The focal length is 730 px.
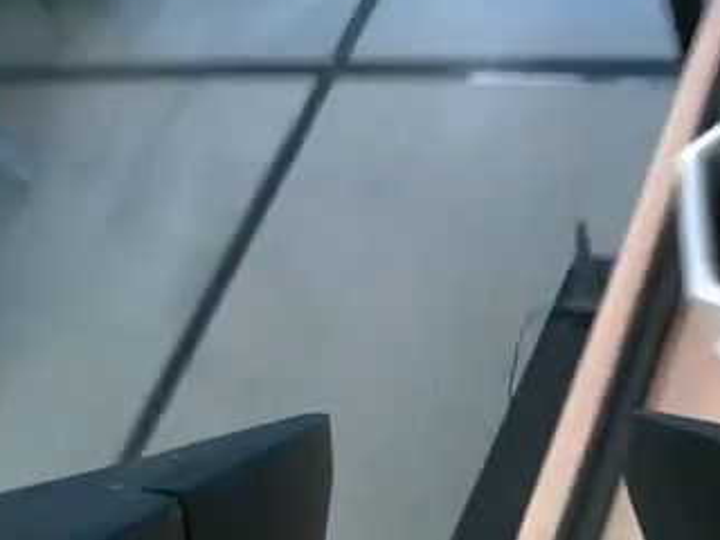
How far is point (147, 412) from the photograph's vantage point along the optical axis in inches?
75.22

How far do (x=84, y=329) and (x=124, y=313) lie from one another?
16.3cm

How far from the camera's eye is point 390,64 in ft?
6.963

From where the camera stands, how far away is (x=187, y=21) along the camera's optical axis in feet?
9.354

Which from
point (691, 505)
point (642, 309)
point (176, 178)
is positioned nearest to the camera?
point (691, 505)

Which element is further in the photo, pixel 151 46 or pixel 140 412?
pixel 151 46

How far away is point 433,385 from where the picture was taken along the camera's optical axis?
1.503 meters

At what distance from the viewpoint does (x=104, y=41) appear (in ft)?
10.255

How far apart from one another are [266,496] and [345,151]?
197.8cm

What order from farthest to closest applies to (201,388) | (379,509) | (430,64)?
1. (430,64)
2. (201,388)
3. (379,509)

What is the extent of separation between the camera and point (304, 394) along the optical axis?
1.669 meters

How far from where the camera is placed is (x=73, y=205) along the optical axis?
103.08 inches

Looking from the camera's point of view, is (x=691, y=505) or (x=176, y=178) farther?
(x=176, y=178)

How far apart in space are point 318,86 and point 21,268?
1217mm

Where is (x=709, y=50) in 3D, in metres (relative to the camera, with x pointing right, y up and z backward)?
(0.244, 0.152, -0.498)

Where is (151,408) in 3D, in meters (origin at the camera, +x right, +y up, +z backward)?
(-0.533, -0.360, -1.906)

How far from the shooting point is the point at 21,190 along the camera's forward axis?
9.376 feet

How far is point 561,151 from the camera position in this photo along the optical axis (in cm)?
164.0

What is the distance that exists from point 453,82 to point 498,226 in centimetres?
51.2

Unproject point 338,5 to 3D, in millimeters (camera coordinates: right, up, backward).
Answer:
(-62, 839, -2397)

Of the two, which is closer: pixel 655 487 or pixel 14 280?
pixel 655 487

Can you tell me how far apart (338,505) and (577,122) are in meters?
1.000

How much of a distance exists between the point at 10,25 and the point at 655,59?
3.212 meters
